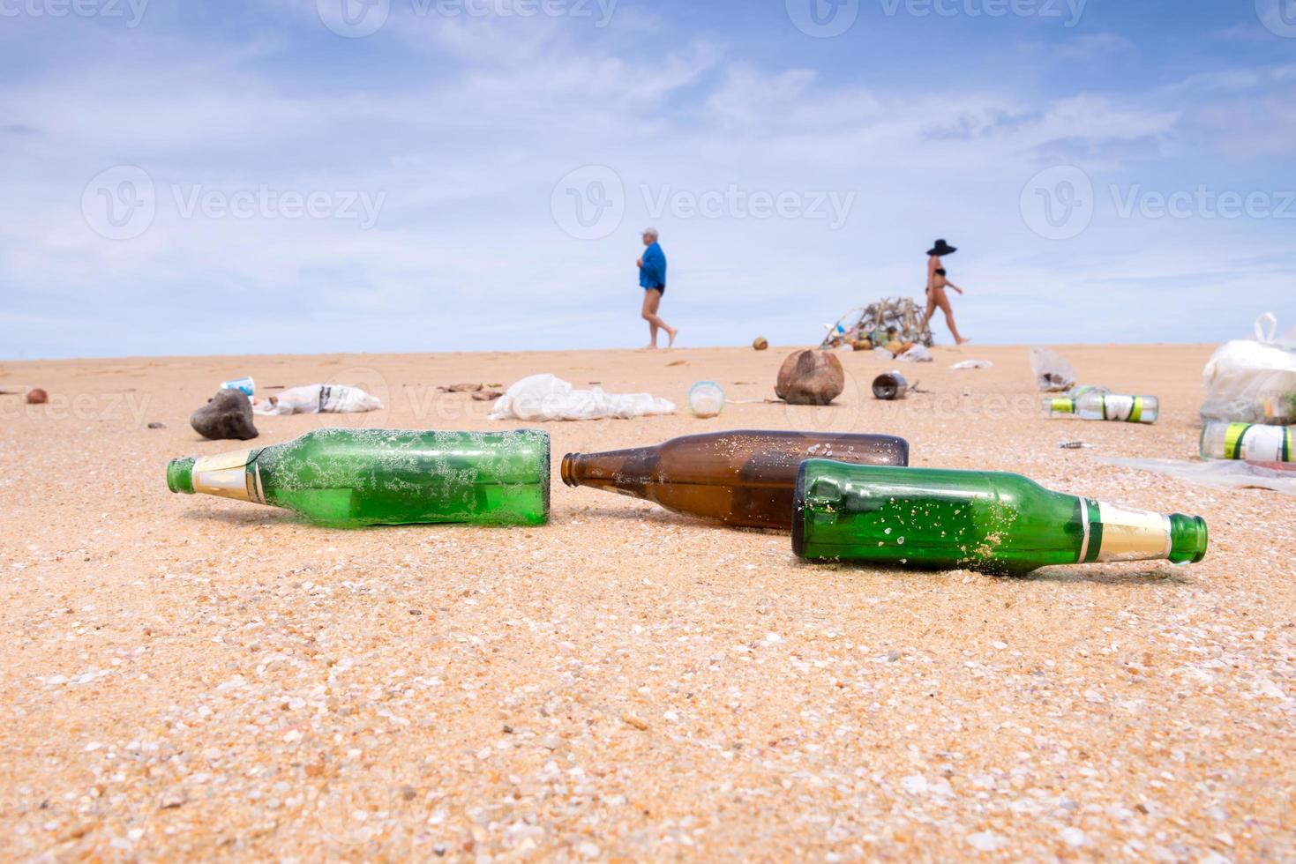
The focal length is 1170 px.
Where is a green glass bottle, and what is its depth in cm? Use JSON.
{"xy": [971, 521], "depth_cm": 77.0}
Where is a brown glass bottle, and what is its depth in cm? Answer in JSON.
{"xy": [729, 472], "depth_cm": 92.4}
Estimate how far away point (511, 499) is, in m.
0.908
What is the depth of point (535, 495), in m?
0.908
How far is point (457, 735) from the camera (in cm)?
58.0
